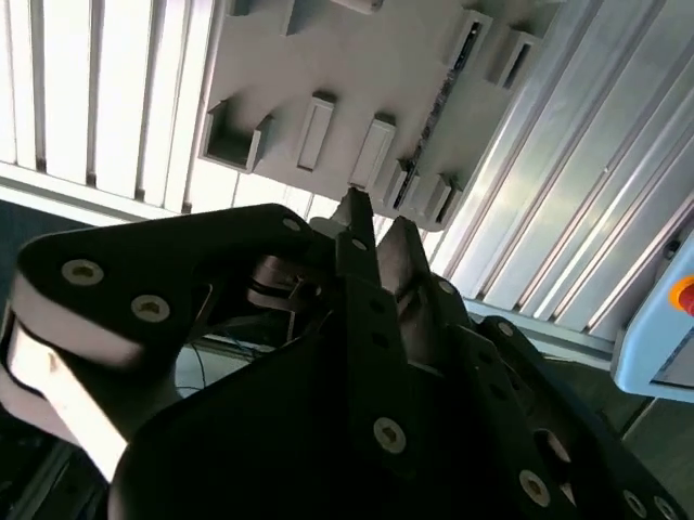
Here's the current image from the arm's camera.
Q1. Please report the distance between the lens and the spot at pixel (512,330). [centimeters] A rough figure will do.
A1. 13

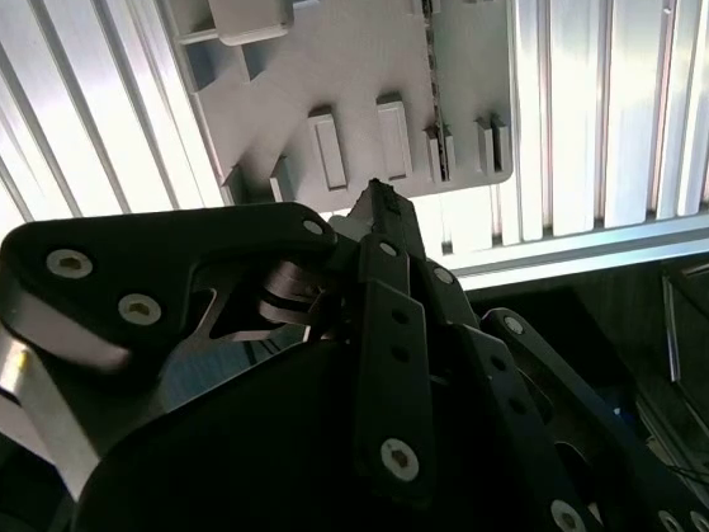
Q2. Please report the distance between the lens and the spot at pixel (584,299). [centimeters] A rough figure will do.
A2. 135

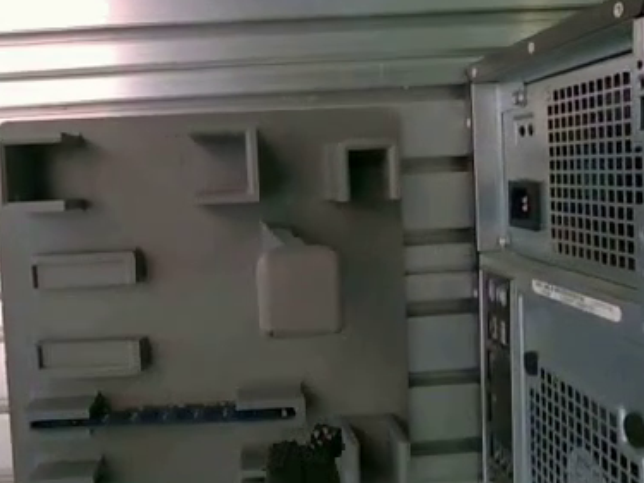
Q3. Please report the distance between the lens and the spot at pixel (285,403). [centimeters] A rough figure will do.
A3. 35

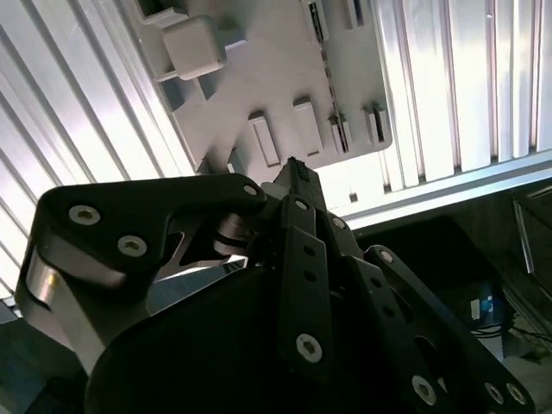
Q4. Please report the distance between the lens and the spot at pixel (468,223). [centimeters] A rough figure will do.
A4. 130

